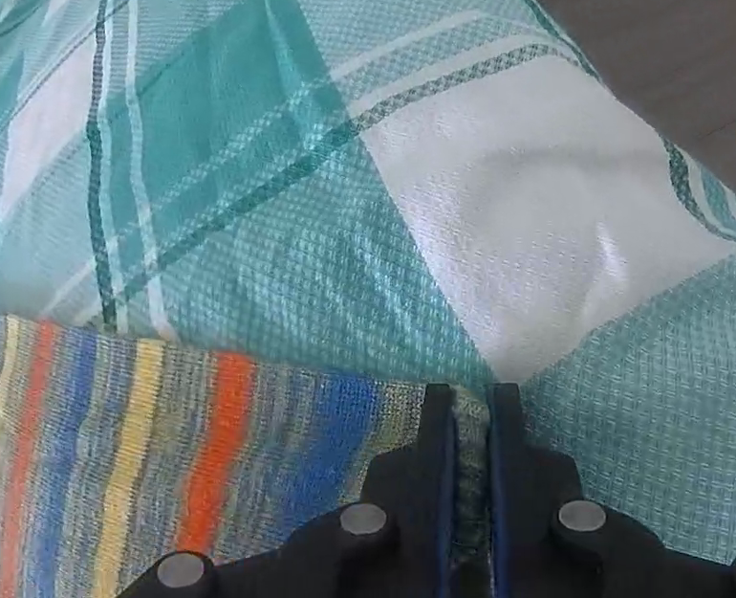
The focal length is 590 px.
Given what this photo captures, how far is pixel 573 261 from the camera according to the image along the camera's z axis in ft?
0.382

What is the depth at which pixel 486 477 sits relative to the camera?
0.107m

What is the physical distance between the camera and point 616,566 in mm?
65

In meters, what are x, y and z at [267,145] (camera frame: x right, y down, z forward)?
(-0.029, -0.043, 0.162)

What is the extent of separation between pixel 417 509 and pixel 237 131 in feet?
0.413

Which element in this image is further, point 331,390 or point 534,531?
point 331,390

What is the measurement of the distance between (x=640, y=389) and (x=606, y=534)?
0.136ft

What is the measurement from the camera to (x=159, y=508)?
0.451ft

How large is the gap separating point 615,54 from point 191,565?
2.721 feet

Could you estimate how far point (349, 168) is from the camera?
145 mm

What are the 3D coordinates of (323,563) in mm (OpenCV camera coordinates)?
(-7, 34, 72)

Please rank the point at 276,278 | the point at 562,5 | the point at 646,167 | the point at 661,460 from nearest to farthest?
1. the point at 661,460
2. the point at 646,167
3. the point at 276,278
4. the point at 562,5

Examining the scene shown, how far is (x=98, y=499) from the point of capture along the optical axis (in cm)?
14.7

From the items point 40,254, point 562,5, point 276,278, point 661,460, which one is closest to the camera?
point 661,460

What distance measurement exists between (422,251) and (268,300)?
0.041 meters

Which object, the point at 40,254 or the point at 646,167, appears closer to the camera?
the point at 646,167

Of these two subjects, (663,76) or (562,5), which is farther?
(562,5)

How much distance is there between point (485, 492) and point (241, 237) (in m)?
0.090

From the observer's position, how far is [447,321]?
0.122 metres

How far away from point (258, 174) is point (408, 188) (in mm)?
47

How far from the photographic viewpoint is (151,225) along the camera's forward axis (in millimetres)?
174

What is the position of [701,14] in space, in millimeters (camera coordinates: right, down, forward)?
(469, -407, 675)

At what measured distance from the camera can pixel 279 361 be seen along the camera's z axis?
0.446ft
